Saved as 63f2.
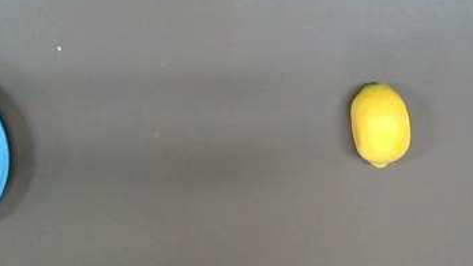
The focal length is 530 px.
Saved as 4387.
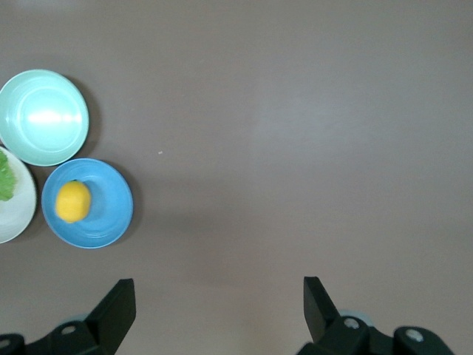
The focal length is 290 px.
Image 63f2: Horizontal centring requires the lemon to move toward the left.
